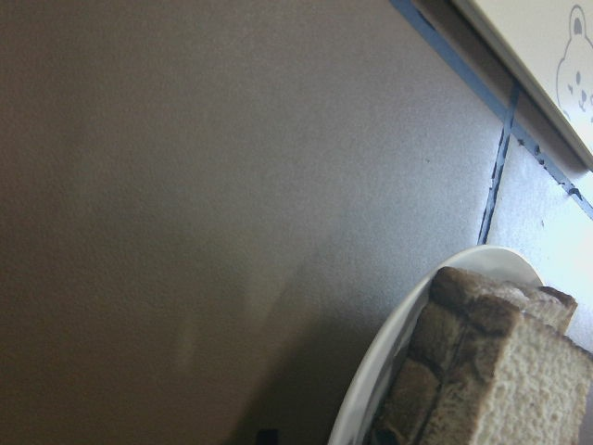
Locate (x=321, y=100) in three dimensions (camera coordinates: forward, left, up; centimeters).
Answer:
(16.6, -0.9, 4.8)

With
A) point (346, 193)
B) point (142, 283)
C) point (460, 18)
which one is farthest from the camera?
point (460, 18)

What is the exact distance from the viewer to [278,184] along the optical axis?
0.156 metres

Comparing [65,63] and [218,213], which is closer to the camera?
[65,63]

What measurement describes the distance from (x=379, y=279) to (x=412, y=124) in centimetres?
7.4

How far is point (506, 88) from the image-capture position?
25.8cm

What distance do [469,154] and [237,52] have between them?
149 millimetres

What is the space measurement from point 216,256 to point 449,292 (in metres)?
0.085

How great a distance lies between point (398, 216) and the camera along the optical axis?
7.90 inches

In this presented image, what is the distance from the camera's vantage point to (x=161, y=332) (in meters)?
0.132

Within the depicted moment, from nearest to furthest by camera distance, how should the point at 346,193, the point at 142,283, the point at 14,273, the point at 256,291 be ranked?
the point at 14,273 < the point at 142,283 < the point at 256,291 < the point at 346,193

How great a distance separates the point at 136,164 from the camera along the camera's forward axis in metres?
0.124

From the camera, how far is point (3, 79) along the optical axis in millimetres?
103

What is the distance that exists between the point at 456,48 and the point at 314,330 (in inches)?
6.33

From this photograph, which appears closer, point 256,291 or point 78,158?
point 78,158

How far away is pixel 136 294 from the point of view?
12.7 cm

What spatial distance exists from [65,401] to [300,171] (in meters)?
0.104

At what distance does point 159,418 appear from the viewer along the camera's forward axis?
0.437 feet

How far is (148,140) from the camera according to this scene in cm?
12.6

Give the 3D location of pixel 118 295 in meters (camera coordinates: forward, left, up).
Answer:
(0.123, 0.051, -0.020)

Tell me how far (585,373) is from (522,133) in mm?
150

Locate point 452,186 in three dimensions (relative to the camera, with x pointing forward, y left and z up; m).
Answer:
(0.228, -0.082, 0.020)

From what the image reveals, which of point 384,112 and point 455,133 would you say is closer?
point 384,112
